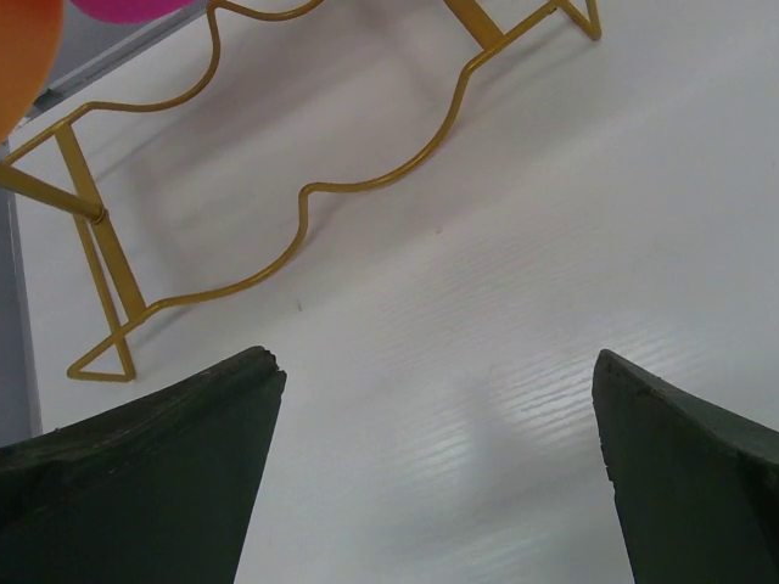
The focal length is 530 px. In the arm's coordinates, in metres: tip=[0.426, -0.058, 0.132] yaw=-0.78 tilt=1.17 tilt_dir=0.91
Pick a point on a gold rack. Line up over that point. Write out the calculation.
Gold rack: pixel (83, 203)
Where the gripper would land: (511, 393)
Error right in the picture: about -0.224 m
Error up in the picture: about 0.102 m
Picture right, in the arm's axes = (cos(yaw), sin(yaw)) = (cos(-0.78), sin(-0.78)) = (0.711, -0.703)
Picture up, in the arm's axes = (-sin(yaw), cos(yaw)) = (0.703, 0.711)
Move = error right * picture right + error up * picture up = -0.224 * (0.711, -0.703) + 0.102 * (0.703, 0.711) = (-0.088, 0.230) m
New position = tip + move = (0.426, -0.058) + (-0.088, 0.230) = (0.338, 0.172) m
Length of the move = sqrt((-0.088)^2 + 0.230^2) = 0.246 m
Lined up before moving (within 0.02 m)? 0.246 >= 0.02, so no
